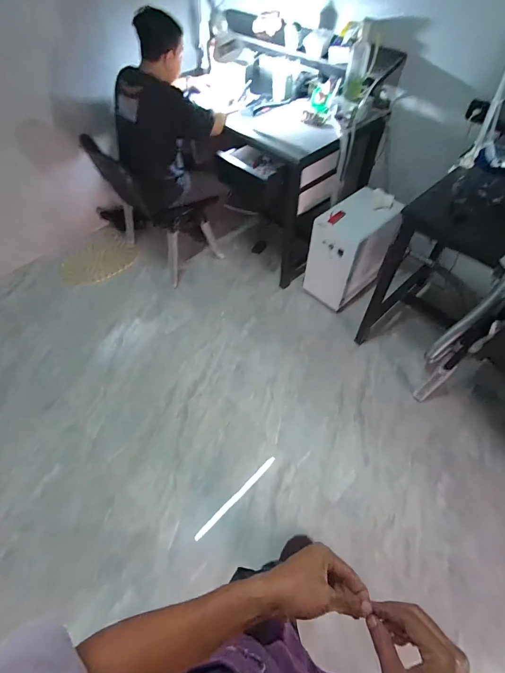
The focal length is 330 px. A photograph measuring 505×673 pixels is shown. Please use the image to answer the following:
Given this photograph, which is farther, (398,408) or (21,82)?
(21,82)

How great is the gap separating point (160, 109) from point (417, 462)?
1981 mm

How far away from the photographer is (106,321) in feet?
6.528

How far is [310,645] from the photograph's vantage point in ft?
3.153

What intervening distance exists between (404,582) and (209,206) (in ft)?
6.672

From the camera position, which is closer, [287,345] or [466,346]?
[466,346]

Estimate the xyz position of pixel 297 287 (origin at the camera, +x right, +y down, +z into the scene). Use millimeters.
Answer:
(273, -298, 1987)

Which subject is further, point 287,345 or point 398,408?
point 287,345

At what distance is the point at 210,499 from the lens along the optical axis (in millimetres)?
1403

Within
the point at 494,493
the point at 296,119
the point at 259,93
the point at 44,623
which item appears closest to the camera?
the point at 44,623

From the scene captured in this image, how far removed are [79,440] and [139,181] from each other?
4.250ft

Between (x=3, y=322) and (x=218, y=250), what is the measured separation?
1.388m

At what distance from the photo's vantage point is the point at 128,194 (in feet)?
5.473

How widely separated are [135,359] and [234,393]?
1.915ft

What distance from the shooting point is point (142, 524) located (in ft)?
4.508

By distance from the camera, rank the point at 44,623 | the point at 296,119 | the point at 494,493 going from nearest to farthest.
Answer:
the point at 44,623
the point at 494,493
the point at 296,119

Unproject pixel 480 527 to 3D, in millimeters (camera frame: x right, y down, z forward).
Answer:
(931, 781, 1344)

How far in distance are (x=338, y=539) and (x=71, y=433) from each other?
1.280m

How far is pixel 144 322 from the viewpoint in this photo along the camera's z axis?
6.313ft

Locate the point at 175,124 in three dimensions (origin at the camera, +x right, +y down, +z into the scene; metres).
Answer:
(-0.371, -1.019, 1.582)

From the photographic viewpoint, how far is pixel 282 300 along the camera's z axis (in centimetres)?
200.7

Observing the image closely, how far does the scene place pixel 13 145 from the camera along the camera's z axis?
1916 millimetres

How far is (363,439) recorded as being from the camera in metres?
1.513
